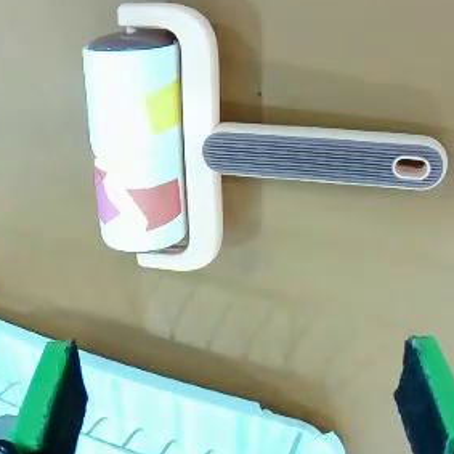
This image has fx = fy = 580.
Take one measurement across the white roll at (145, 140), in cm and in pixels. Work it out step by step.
Physical span ≈ 4.4 cm
Edges: (90, 143), (182, 139)
Span in pixels = √((182 − 90)² + (143 − 139)²) = 92 px
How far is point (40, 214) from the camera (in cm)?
37.1
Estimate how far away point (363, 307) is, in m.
0.32
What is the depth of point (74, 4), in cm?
30.4
